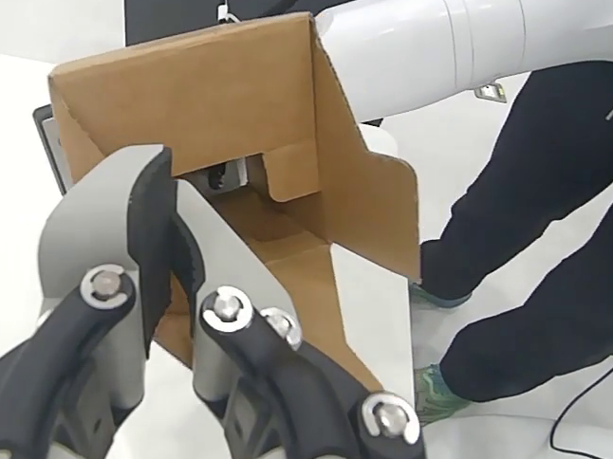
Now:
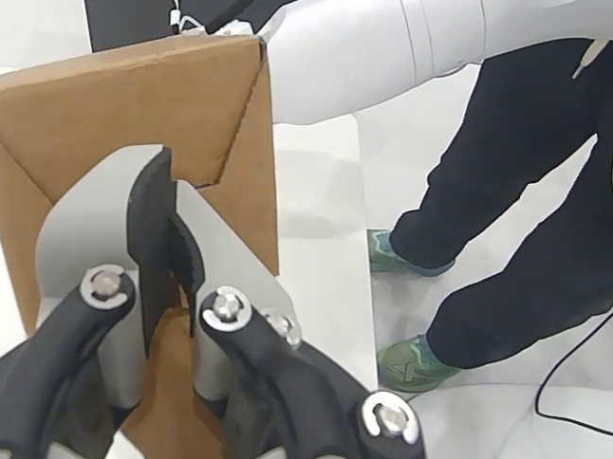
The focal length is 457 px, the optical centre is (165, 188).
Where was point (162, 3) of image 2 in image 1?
[200, 17]
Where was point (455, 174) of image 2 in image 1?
[479, 205]
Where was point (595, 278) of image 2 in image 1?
out of view
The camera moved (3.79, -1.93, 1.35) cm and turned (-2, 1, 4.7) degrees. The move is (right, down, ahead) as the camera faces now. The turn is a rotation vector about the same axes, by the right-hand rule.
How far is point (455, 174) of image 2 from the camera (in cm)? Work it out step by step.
Same point in image 1: (479, 205)
Lens distortion: too large to triangulate
Estimated depth: about 80.9 cm
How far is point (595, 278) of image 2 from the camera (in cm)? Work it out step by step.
Same point in image 1: out of view, so can't triangulate
Estimated depth: about 57.5 cm
